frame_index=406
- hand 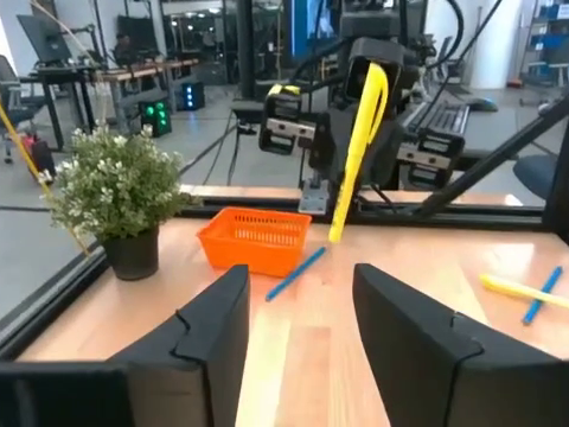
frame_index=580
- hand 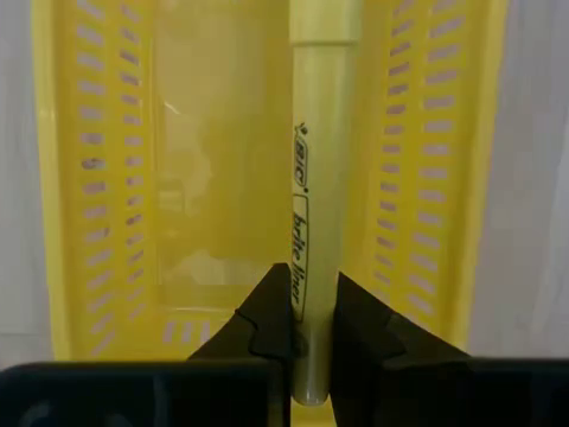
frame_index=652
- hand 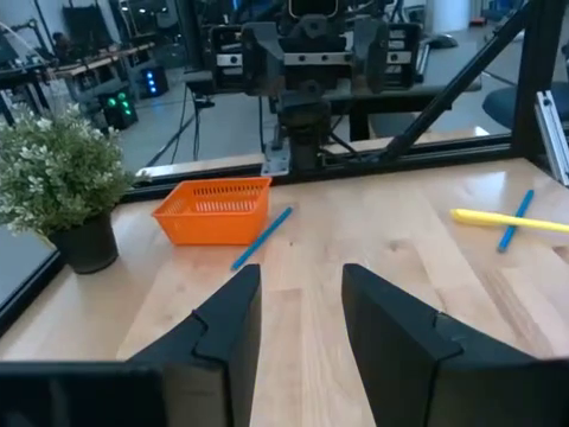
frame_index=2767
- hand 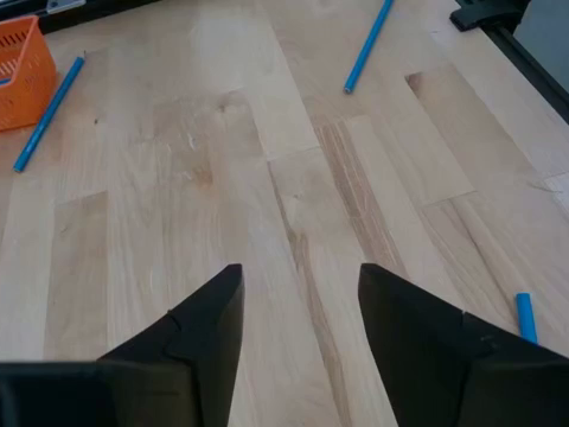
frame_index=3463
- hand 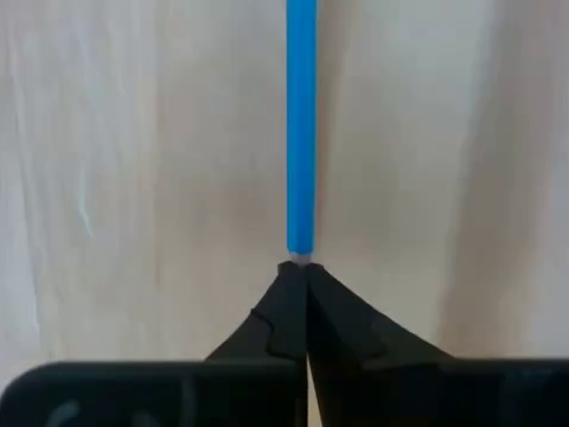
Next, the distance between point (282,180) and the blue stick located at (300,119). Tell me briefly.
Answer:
About 2.0 centimetres, straight-line.
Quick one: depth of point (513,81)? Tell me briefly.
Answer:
The depth is 11.3 centimetres.
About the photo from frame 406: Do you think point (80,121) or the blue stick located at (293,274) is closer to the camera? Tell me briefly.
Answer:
The blue stick located at (293,274) is nearer.
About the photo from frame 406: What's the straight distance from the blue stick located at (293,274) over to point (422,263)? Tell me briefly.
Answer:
It's about 19.8 centimetres.
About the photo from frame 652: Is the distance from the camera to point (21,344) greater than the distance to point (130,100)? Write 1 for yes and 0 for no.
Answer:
0
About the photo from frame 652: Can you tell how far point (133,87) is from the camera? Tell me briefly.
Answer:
Roughly 480.5 centimetres from the viewpoint.
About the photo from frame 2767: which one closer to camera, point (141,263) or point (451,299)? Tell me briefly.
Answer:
Point (451,299) is closer to the camera.
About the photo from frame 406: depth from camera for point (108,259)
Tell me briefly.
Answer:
55.0 centimetres from the camera.
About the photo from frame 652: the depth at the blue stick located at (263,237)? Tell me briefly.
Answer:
It's 54.1 centimetres away.
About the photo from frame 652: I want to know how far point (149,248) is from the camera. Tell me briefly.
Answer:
About 56.2 centimetres.
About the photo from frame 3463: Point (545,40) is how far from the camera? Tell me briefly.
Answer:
It's about 11.0 centimetres away.
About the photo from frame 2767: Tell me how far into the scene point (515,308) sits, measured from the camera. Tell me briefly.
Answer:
The depth is 23.8 centimetres.
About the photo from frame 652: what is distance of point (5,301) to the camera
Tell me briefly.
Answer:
That's 45.7 centimetres.
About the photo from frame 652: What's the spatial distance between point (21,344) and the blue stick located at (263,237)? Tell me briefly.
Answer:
Just about 31.4 centimetres.
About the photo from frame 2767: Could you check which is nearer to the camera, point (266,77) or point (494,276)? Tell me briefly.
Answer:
It looks like point (494,276) is nearer.
